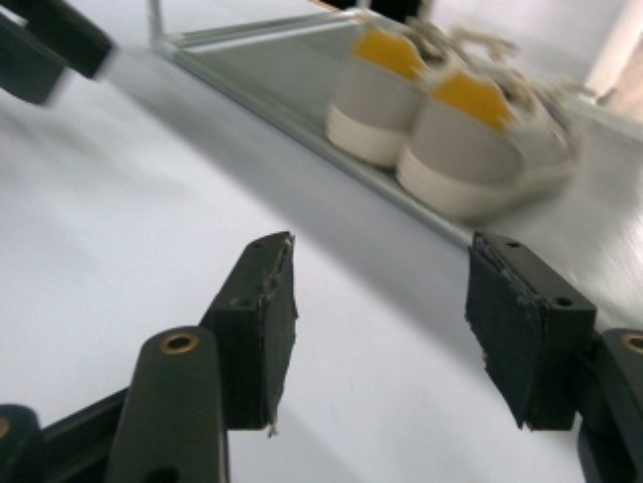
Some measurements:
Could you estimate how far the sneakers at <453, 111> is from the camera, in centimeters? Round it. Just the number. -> 22
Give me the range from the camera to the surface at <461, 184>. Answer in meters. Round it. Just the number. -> 0.23
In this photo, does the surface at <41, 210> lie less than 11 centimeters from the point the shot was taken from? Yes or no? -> No.
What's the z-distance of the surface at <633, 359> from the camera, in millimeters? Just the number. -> 60
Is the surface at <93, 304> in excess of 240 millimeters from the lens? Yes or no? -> No.
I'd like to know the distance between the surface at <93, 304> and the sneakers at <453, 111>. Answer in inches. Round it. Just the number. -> 7
